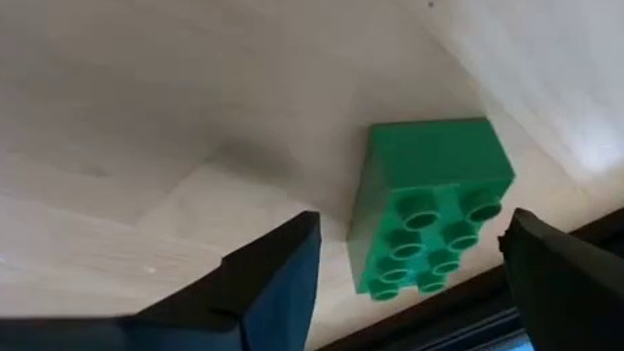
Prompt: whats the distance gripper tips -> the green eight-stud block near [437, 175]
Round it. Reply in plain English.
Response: Distance from the claw tips to the green eight-stud block near [437, 175] is estimated at 2cm.

